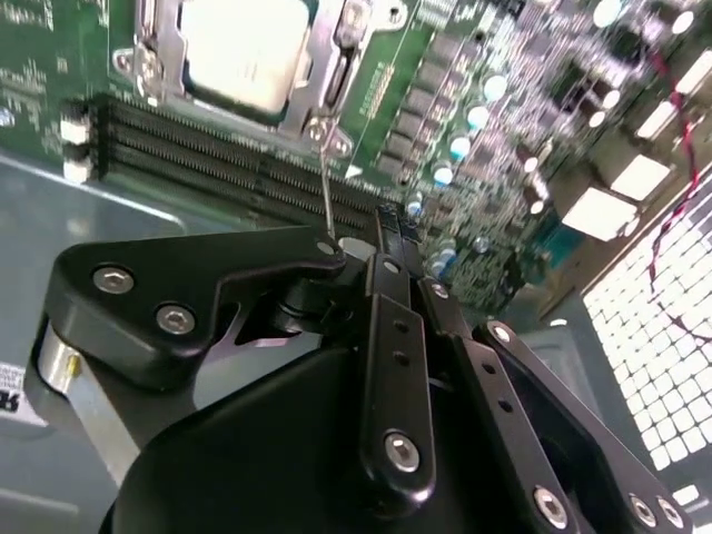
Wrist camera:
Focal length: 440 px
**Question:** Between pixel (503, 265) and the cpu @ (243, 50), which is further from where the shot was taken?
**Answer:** From the camera's viewpoint, the farther of the cpu @ (243, 50) and pixel (503, 265) is pixel (503, 265).

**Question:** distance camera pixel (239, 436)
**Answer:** In this image, the depth of pixel (239, 436) is roughly 62 mm.

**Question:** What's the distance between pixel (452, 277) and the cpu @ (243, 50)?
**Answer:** The real-world distance between pixel (452, 277) and the cpu @ (243, 50) is approximately 146 mm.

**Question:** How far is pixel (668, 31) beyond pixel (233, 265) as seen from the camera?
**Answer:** Pixel (668, 31) is more remote from the camera than pixel (233, 265) by 63 mm.

